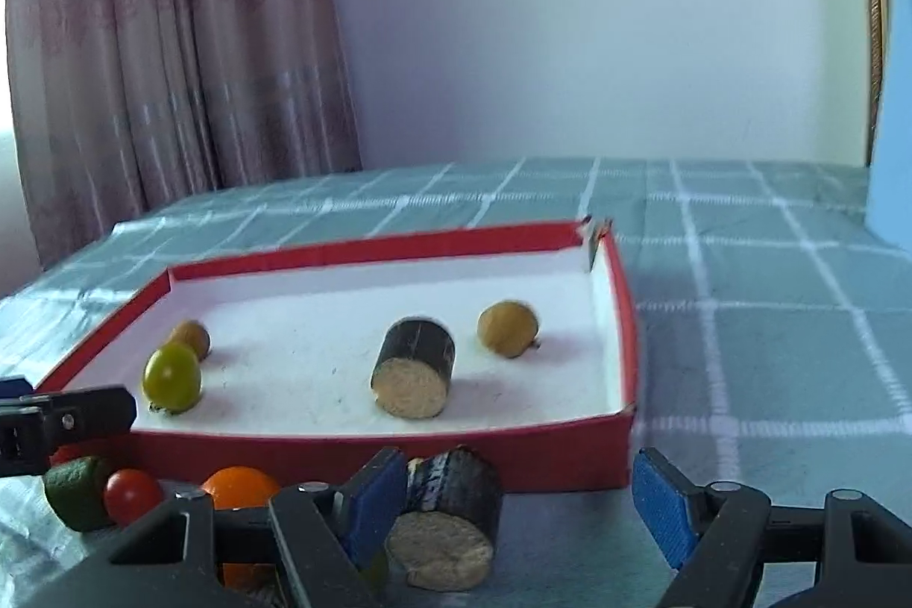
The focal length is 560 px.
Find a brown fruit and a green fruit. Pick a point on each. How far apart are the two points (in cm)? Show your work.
Brown fruit: at (507, 328), depth ≈ 26.5 cm
Green fruit: at (171, 382), depth ≈ 24.2 cm
Gap across the image ≈ 17.2 cm
Depth gap = 26.5 − 24.2 = 2.3 cm
Distance = √(gap across the image² + depth gap²) = √(17.2² + 2.3²) = 17.4 cm
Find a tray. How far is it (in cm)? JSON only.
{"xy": [300, 321], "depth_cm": 33.0}
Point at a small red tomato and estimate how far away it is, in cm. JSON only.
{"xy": [134, 493], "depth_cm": 17.9}
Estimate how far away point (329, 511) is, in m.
0.09
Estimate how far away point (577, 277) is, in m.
0.34
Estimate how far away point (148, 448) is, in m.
0.19
